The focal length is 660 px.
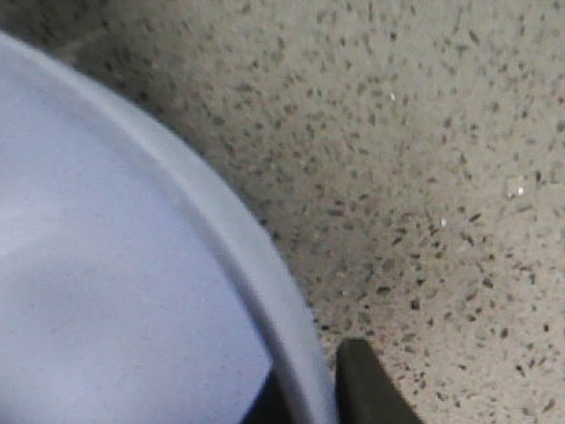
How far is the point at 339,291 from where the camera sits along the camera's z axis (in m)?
0.172

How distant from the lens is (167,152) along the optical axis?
0.141 meters

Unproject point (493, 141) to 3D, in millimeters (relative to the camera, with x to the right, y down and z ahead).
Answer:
(54, -18, 167)

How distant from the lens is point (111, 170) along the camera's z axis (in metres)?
0.155

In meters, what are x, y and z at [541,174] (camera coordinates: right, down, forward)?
(0.065, -0.010, 0.164)

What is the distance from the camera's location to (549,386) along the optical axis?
16.1cm

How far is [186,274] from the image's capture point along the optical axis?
0.508 feet

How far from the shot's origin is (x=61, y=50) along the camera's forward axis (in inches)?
7.44

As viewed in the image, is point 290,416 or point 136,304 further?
point 136,304

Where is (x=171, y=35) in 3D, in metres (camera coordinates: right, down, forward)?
(-0.030, -0.048, 0.184)

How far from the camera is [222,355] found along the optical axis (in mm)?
151

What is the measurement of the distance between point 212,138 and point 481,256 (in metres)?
0.077

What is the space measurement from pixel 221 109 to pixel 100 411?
0.268ft

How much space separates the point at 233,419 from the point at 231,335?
1.9cm

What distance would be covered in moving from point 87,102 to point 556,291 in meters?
0.118

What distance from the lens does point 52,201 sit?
0.532ft

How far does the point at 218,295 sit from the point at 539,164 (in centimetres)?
8.6

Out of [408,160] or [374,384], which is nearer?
[374,384]

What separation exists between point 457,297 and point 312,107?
0.062 m

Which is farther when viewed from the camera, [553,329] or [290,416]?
[553,329]

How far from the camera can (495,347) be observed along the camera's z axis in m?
0.164
